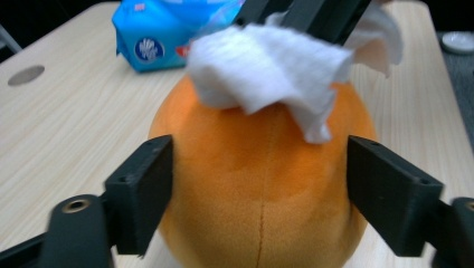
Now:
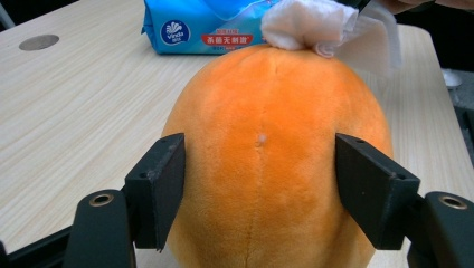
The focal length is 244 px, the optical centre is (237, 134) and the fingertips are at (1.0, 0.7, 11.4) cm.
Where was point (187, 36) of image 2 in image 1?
[161, 51]
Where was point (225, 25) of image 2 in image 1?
[197, 34]
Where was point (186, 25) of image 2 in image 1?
[157, 40]
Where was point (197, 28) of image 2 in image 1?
[169, 41]
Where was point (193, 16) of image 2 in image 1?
[164, 31]
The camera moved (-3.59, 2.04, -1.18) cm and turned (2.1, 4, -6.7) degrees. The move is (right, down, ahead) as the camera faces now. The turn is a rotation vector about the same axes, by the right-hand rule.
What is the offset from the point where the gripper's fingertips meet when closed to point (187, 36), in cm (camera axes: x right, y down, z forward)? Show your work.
In image 1: (161, 51)
Lens distortion: small
Corrected for the turn = (161, 51) rotated by (-2.1, -4, 6.7) degrees = (153, 50)
Parallax in x = 153 - 187 = -34 px
Pixels from centre = 153 - 237 = -84 px
Depth = (focal length * move right - pixels from centre * move ahead) / parallax = (244 * (-3.59) - (-84) * (-1.18)) / (-34) = (-875.96 - 99.12) / (-34) = -975.08 / (-34) = 28.7 cm
Right of the camera = (x - centre x) * depth / focal length = (187 - 237) * 28.7 / 244 = -5.9 cm
Down from the camera = (y - centre y) * depth / focal length = (36 - 134) * 28.7 / 244 = -11.5 cm
Offset = (right, down, depth) - fingertips = (-5.9, -11.5, 28.7) - (1.0, 0.7, 11.4) = (-6.9, -12.2, 17.3) cm
Between the fingers? no
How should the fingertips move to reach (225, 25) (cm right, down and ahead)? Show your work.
In image 1: (197, 34)
Lens distortion: small
Corrected for the turn = (197, 34) rotated by (-2.1, -4, 6.7) degrees = (192, 38)
Parallax in x = 192 - 225 = -33 px
Pixels from centre = 192 - 237 = -45 px
Depth = (focal length * move right - pixels from centre * move ahead) / parallax = (244 * (-3.59) - (-45) * (-1.18)) / (-33) = (-875.96 - 53.1) / (-33) = -929.06 / (-33) = 28.2 cm
Right of the camera = (x - centre x) * depth / focal length = (225 - 237) * 28.2 / 244 = -1.4 cm
Down from the camera = (y - centre y) * depth / focal length = (25 - 134) * 28.2 / 244 = -12.6 cm
Offset = (right, down, depth) - fingertips = (-1.4, -12.6, 28.2) - (1.0, 0.7, 11.4) = (-2.4, -13.3, 16.8) cm
Between the fingers? no
